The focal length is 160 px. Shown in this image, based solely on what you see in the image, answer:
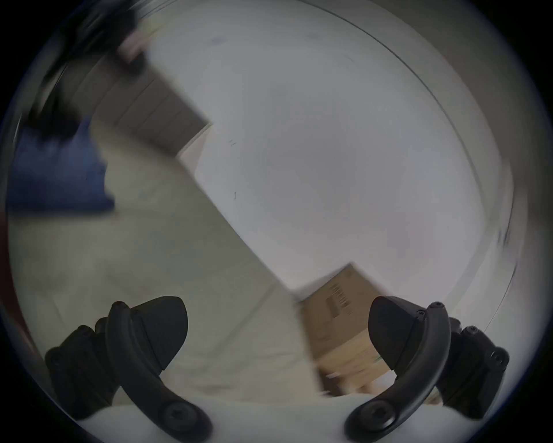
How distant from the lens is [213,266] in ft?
1.904

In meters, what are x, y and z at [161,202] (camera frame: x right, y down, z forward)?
(-0.452, -0.076, 0.541)

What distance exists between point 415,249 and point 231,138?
1725 millimetres

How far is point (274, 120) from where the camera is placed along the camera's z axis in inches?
41.09

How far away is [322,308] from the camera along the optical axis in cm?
89.5

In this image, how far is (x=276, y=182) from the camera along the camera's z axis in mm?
1083

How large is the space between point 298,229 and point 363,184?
569 mm

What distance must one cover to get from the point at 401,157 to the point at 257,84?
1.305 m

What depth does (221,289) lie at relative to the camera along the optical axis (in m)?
0.524

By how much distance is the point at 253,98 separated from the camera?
1035 mm

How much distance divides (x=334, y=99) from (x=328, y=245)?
1.120m

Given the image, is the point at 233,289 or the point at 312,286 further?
the point at 312,286

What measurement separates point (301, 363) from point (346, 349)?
21.4 cm

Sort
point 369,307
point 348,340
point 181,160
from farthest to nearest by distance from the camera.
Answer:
point 181,160 → point 369,307 → point 348,340

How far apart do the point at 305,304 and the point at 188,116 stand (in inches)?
59.32

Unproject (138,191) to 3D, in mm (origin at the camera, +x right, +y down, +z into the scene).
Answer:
(-493, -109, 445)

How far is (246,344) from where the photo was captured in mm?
397

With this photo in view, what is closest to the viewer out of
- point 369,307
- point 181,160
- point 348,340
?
point 348,340

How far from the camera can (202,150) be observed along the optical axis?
109.3 cm

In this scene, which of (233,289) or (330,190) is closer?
(233,289)

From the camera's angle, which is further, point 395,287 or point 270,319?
point 395,287

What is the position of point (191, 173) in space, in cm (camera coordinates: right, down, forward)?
(-62.2, -35.2, 106.6)

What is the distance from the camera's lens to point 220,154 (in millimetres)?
1089
